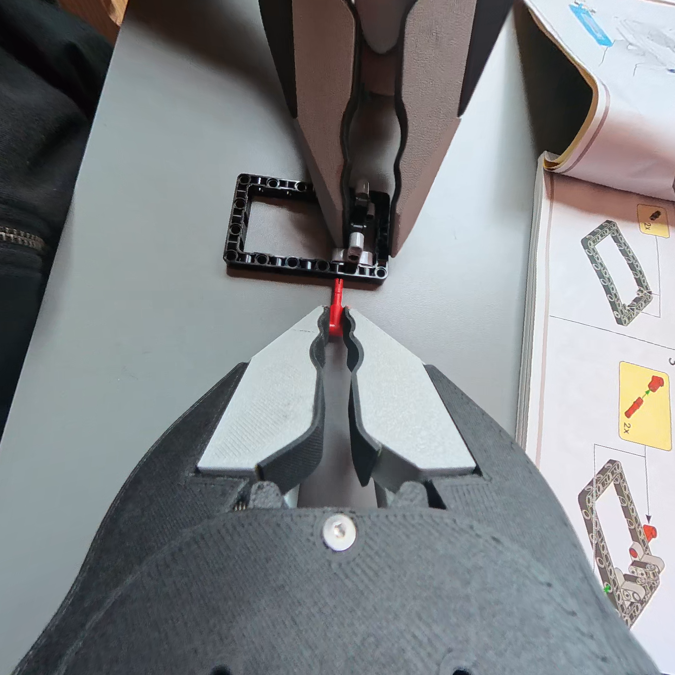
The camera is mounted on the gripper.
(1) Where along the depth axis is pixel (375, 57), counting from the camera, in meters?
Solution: Pixel (375, 57) sits about 0.145 meters away.
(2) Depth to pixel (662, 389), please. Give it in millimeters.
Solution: I'd say 157 millimeters.
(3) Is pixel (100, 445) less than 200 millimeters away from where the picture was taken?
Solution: yes
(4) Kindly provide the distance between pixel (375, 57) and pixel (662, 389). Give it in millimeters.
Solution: I get 236 millimeters.
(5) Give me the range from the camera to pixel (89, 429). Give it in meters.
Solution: I'd estimate 0.130 meters.
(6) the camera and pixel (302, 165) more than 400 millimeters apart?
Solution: no
